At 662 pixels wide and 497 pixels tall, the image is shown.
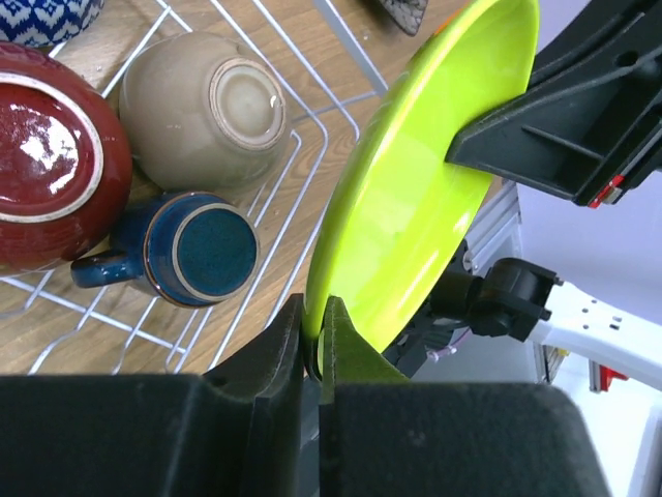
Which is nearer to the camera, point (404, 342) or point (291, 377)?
point (291, 377)

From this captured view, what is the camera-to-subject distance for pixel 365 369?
8.1cm

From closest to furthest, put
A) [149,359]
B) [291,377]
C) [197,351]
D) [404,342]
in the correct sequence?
[291,377] → [149,359] → [197,351] → [404,342]

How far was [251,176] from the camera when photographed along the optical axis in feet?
0.84

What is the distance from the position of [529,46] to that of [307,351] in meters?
0.14

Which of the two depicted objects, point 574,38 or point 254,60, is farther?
point 254,60

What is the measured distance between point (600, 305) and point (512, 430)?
0.48m

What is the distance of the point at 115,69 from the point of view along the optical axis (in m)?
0.26

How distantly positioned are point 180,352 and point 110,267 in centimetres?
12.5

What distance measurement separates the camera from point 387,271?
188 millimetres

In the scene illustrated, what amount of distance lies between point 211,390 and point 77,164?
0.18m

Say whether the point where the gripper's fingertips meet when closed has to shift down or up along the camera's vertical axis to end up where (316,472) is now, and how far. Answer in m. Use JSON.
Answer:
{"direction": "down", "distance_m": 0.201}

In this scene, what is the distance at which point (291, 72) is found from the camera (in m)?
0.36

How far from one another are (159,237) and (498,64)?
16.7cm

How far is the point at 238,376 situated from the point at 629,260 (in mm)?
746

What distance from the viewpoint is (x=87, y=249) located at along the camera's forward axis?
0.678ft

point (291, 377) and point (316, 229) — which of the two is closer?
point (291, 377)

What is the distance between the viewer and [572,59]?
18.2cm

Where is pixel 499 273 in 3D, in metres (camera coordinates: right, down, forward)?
(0.190, 0.023, 0.464)

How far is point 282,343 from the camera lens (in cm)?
9.7

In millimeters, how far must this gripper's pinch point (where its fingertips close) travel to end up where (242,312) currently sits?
212

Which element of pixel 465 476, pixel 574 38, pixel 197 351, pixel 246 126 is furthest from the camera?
pixel 197 351

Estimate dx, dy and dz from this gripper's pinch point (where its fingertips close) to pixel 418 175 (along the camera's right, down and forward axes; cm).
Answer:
(4.3, -5.2, 2.6)

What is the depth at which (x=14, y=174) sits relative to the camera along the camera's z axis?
0.527ft

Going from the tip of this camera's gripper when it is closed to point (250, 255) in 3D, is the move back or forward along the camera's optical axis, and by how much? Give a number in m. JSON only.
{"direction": "forward", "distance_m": 0.073}

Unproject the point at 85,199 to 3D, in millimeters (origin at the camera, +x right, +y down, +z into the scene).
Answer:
(-110, -24, 178)

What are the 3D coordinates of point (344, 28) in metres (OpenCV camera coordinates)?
(0.007, -0.135, 0.241)
